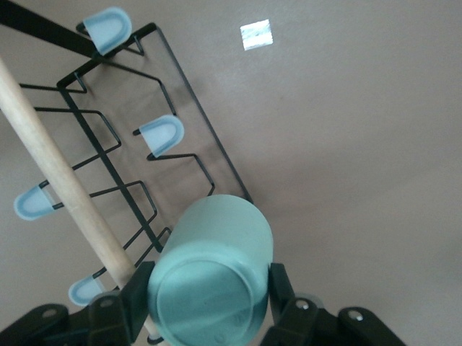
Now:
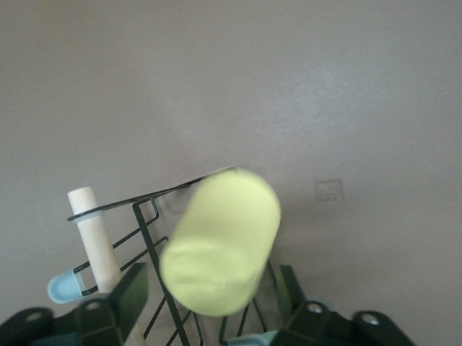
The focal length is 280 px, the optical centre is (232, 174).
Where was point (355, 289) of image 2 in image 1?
[294, 131]
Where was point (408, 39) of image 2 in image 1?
out of view
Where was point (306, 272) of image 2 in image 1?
[245, 124]
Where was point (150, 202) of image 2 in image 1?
[76, 82]
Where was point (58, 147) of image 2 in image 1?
out of view
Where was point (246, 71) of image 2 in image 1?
out of view
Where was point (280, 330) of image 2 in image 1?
on the gripper
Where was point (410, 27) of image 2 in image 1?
out of view
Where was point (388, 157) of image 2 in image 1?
out of view
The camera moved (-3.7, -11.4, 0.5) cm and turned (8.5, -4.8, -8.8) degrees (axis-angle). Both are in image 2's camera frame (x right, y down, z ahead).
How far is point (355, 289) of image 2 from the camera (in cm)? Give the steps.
Same point in image 1: (294, 131)
Lens distortion: small
Corrected for the turn = (294, 131) rotated by (-8.5, 4.8, 8.8) degrees = (321, 184)
Parallax in y = 184 − 289 = -105 px
Pixels from centre = 184 − 174 = 10 px
Depth = (focal length × move down − pixels from centre × move ahead) ÷ parallax = (280 × (-11.4) − 10 × 0.5) ÷ (-105) = (-3192 − 5) ÷ (-105) = -3197 ÷ (-105) = 30.4 cm
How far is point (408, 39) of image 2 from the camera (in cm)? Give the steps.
Same point in image 1: out of view, so can't triangulate
Estimated depth ≈ 28.0 cm
